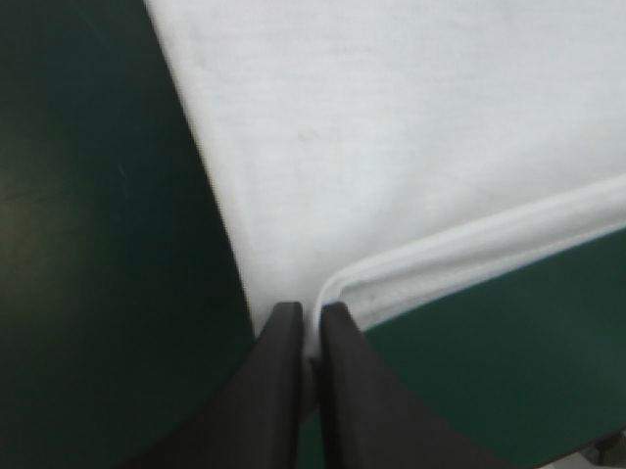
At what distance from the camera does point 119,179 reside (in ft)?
0.48

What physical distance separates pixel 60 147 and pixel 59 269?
38 mm

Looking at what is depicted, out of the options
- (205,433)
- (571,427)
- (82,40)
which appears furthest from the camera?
(571,427)

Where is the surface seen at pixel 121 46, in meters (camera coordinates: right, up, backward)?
(-0.055, 0.054, -0.138)

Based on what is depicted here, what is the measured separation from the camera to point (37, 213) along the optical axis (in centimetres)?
14.5

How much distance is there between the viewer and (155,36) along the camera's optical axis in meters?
0.14

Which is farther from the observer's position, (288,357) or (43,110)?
(43,110)

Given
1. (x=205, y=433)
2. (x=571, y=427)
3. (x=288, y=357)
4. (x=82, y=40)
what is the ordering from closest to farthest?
(x=205, y=433) < (x=288, y=357) < (x=82, y=40) < (x=571, y=427)

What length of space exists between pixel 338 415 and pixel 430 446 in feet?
0.05

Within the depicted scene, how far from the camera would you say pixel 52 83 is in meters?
0.14

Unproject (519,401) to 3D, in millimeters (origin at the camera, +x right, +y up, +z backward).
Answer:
(83, -67, -201)

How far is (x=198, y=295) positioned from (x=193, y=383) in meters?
0.03

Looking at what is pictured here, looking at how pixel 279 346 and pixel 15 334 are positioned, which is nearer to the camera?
pixel 279 346

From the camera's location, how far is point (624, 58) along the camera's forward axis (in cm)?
17.3

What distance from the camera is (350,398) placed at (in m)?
0.08

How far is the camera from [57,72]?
0.14 m

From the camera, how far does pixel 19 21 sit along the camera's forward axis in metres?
0.13

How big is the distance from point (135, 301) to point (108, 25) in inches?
3.30

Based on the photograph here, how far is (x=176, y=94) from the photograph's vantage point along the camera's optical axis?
0.14 metres

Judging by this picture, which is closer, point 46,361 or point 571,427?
point 46,361

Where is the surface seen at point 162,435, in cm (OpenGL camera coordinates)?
(-5.2, -6.9, -17.3)

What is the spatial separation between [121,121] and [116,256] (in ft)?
0.14

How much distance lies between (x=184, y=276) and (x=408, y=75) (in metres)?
0.10
